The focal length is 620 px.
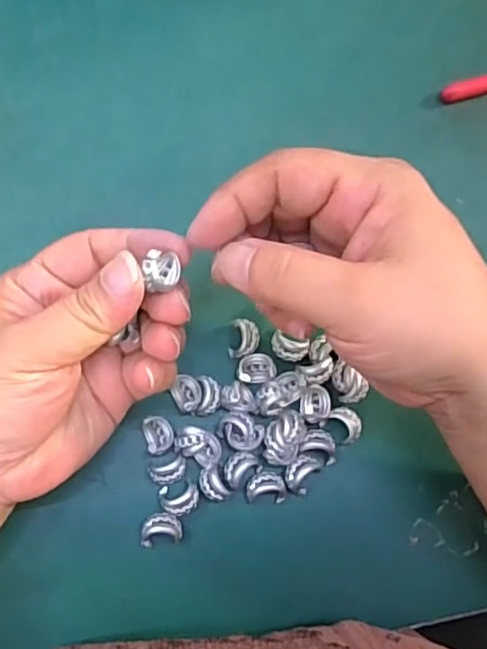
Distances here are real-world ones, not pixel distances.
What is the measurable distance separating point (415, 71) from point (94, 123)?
6.49 inches

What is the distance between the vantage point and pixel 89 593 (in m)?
0.26

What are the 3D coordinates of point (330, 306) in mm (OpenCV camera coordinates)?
(27, -4, 203)

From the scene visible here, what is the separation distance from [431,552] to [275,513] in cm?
7.7

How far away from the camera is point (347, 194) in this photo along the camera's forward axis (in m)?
0.21

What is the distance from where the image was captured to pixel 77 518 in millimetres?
273

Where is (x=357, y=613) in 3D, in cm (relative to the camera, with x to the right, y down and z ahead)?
(5.3, 13.6, 27.5)

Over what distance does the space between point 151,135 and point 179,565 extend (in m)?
0.21

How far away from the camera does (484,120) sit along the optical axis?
342 millimetres

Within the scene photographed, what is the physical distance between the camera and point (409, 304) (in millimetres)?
198

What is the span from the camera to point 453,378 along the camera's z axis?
0.687 feet

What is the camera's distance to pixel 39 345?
210 millimetres

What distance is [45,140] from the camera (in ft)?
1.03

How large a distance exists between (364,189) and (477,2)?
0.671ft

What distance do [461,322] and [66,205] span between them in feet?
0.64

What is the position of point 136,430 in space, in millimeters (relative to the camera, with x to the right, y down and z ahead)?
(-51, 52, 284)

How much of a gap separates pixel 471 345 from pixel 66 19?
260 mm

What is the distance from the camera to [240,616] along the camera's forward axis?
0.27m
